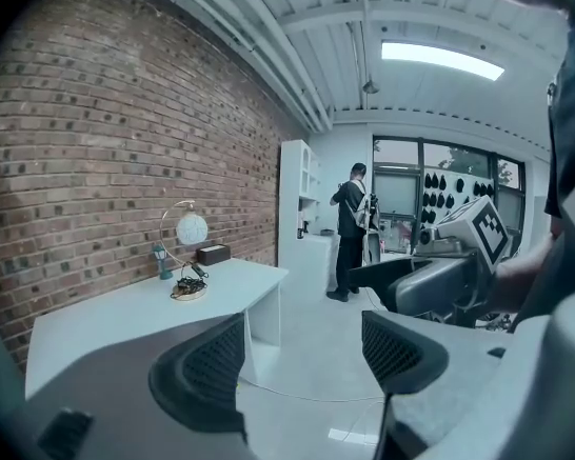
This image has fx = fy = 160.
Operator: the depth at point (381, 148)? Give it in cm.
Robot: 242.2 cm
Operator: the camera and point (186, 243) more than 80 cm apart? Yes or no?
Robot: no
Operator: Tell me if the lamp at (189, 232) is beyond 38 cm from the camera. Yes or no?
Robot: yes
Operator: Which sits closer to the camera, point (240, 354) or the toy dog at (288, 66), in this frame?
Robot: I can't spot any toy dog.
